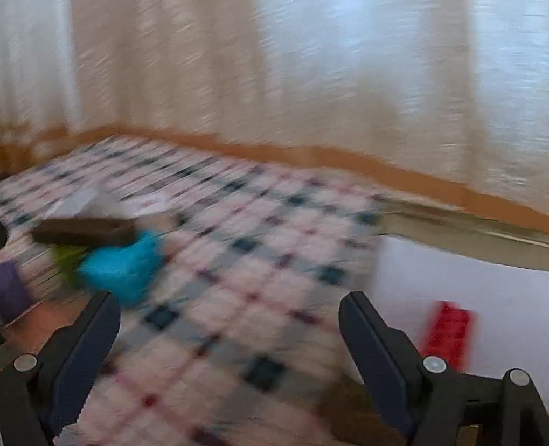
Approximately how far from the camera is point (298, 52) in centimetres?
38.1

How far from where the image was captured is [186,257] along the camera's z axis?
0.282m

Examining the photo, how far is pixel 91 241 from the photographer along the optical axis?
0.227 meters

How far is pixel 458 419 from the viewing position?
55 mm

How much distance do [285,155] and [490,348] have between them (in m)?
0.358

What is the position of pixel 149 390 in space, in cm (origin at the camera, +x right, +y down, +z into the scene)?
(-6.9, 9.9, 16.6)

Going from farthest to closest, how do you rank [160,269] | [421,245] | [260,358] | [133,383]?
1. [421,245]
2. [160,269]
3. [260,358]
4. [133,383]

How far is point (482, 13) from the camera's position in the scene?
0.850ft

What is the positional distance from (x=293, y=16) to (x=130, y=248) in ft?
1.081

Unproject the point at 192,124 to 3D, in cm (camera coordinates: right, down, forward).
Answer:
(-13.2, -16.3, 51.5)

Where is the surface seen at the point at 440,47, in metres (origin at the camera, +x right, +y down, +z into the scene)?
(0.188, -0.184, 0.290)

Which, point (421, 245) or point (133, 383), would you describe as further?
point (421, 245)

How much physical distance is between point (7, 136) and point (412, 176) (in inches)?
43.88

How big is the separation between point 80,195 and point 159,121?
31.3 cm

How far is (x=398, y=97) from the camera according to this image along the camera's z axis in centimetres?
35.9

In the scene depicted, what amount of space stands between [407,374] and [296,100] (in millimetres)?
400

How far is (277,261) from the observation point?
11.25 inches

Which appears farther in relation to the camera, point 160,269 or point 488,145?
point 488,145

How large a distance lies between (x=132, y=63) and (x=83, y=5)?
17.4cm

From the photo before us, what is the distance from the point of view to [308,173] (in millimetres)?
454

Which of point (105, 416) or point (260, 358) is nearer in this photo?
point (105, 416)

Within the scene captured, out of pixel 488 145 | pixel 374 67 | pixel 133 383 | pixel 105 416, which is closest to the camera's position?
pixel 105 416

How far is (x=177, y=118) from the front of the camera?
52.4 cm
